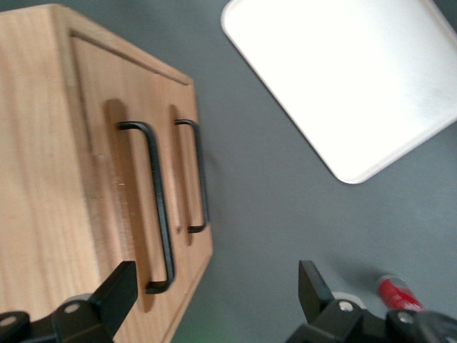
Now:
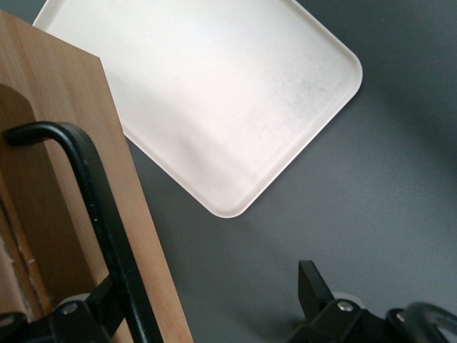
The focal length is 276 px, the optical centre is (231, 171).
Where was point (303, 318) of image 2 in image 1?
[385, 272]
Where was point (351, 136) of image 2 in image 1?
out of view
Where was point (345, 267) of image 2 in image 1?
[429, 237]
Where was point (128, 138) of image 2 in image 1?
[280, 109]
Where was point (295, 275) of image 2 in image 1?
[387, 237]
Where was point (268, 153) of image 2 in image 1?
[391, 139]
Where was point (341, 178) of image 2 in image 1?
[444, 167]
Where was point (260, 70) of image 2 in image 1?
[401, 74]
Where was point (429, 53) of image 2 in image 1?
out of view
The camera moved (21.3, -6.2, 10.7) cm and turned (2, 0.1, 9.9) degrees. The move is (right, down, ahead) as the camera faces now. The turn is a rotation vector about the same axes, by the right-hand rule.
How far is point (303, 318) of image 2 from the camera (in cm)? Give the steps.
Same point in image 1: (385, 272)
Lens distortion: small
With the camera's turn undone = (385, 272) rotated by (-2, -0.1, -9.9) degrees = (402, 254)
Parallax in x = 402 - 303 = 99 px
Pixels from centre = 402 - 231 = 171 px
Depth = (focal length * move right - pixels from centre * move ahead) / parallax = (276 * 21.3 - 171 * 10.7) / 99 = (5878.8 - 1829.7) / 99 = 4049.1 / 99 = 40.9 cm
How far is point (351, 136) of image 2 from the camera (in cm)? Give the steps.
Same point in image 1: out of view, so can't triangulate
Depth by eye ≈ 35.0 cm
